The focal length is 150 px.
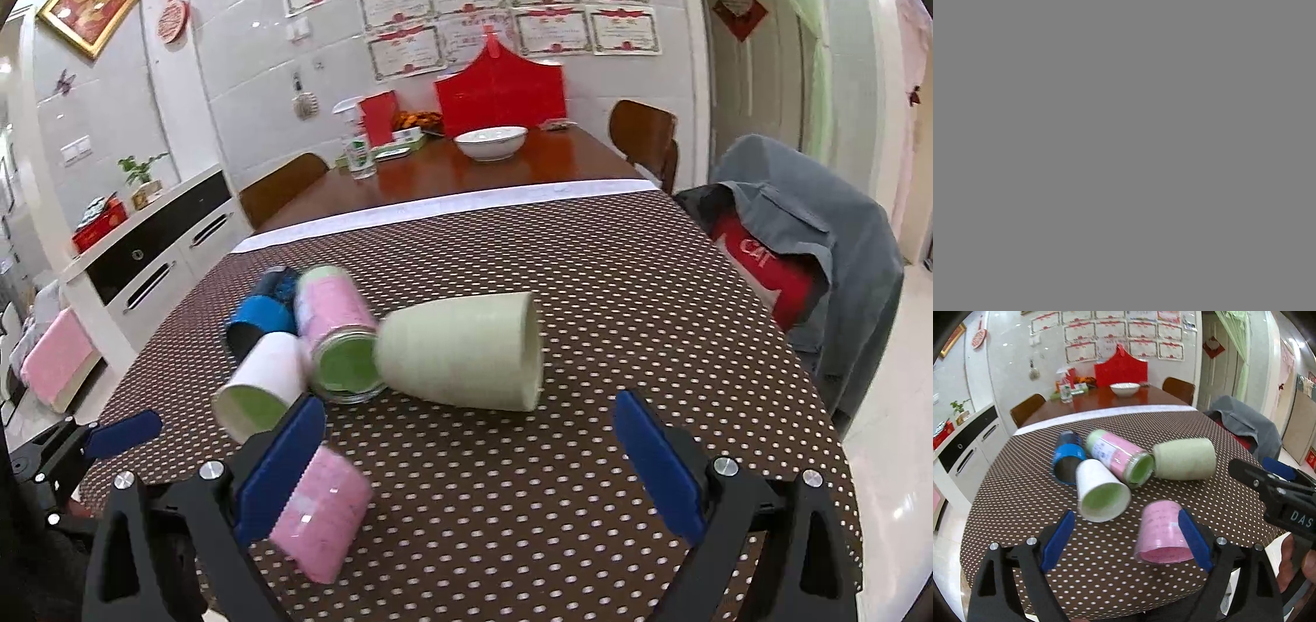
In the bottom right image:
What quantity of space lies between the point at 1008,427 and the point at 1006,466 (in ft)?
4.33

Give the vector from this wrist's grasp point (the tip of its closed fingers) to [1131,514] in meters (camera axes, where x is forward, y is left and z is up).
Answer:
(0.097, -0.008, -0.033)

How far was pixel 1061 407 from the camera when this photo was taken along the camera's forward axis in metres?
0.67

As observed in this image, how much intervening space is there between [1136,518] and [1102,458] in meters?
0.12

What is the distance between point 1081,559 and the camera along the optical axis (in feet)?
0.56

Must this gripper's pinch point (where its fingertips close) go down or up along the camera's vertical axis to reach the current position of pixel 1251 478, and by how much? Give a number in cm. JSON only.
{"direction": "up", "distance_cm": 2.9}

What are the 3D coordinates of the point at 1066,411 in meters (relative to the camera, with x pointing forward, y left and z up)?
(0.611, 0.276, 0.277)

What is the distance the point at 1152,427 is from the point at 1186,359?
129.1 centimetres

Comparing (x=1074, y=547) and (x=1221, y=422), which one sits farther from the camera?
(x=1221, y=422)

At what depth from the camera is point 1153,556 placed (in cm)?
15.7

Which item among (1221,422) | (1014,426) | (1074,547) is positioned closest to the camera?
(1074,547)

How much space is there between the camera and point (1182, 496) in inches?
9.69

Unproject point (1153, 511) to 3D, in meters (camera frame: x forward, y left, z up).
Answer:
(0.169, -0.033, -0.049)

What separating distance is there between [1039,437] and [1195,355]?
5.242 ft

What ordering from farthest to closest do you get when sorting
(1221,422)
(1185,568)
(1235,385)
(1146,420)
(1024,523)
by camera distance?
1. (1235,385)
2. (1221,422)
3. (1146,420)
4. (1024,523)
5. (1185,568)

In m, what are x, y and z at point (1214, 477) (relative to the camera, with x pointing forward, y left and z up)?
(0.276, -0.191, -0.014)

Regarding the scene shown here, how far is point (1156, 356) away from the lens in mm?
1042

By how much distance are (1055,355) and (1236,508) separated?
4.903ft

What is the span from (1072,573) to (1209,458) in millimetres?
275

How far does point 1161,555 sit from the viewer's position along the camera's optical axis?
0.16 m

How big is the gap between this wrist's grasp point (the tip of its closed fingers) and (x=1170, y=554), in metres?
0.09

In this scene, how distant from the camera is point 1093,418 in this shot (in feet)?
1.69

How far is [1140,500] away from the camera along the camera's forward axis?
24.6cm

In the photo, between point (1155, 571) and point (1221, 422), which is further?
point (1221, 422)

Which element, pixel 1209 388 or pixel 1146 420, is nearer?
pixel 1146 420

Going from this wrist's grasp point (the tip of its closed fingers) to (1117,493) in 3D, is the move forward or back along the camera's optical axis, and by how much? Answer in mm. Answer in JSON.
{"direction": "forward", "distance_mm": 88}

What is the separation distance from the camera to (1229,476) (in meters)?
0.27
